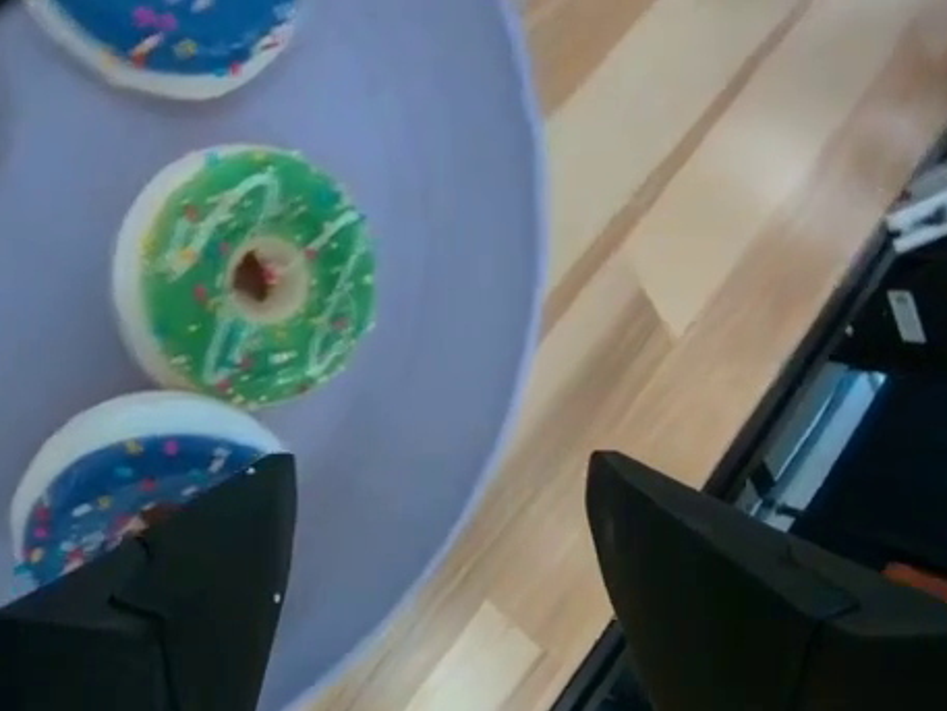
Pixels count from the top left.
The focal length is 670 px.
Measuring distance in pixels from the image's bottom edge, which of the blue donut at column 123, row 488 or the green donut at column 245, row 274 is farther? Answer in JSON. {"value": "the green donut"}
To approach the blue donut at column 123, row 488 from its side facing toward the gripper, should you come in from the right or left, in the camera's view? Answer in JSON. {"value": "right"}
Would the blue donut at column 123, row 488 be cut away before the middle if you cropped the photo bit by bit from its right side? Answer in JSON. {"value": "no"}
